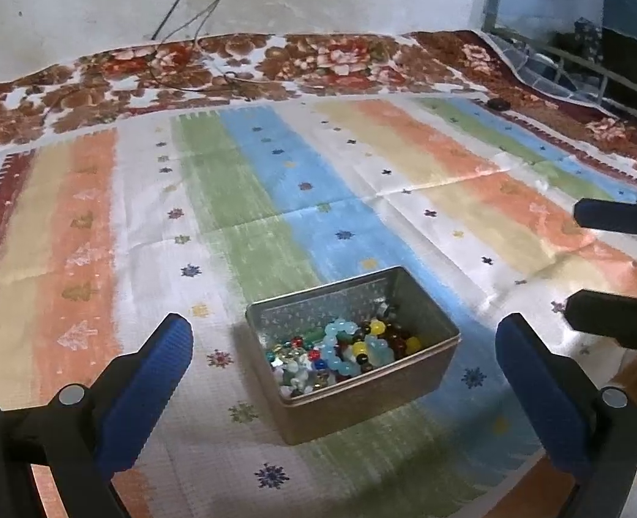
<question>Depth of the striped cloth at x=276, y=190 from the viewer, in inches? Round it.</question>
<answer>~21 inches</answer>
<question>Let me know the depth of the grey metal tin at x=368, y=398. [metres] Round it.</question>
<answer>~0.25 metres</answer>
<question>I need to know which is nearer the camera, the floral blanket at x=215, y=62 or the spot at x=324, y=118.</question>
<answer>the spot at x=324, y=118</answer>
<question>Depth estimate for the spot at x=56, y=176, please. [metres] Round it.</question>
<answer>~0.52 metres</answer>
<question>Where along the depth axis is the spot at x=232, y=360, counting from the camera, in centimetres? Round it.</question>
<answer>~32 centimetres</answer>
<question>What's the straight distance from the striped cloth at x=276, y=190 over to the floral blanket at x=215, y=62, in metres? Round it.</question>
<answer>~0.68 metres</answer>
